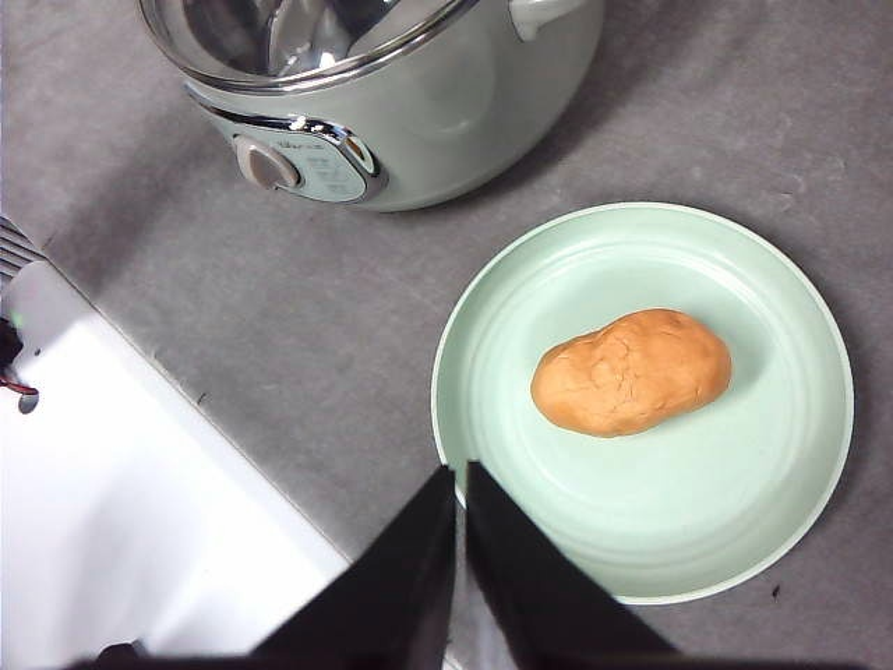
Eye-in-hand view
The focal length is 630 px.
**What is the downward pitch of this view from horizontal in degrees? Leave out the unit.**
64

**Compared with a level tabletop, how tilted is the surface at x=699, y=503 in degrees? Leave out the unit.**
3

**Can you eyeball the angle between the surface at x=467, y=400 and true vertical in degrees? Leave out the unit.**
56

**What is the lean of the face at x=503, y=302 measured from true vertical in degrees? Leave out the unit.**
57

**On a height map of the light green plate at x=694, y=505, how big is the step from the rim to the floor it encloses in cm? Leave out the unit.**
2.2

